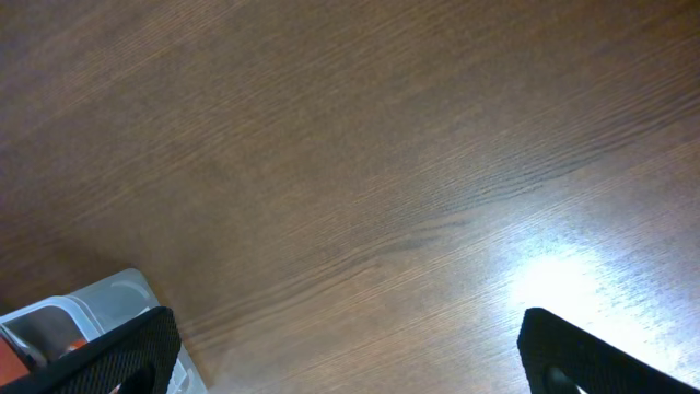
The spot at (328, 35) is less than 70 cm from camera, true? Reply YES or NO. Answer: YES
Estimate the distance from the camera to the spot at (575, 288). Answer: The camera is 35.2 cm from the spot at (575, 288).
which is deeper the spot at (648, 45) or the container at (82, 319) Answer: Looks like the spot at (648, 45).
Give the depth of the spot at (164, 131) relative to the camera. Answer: It's roughly 34.0 cm from the lens.
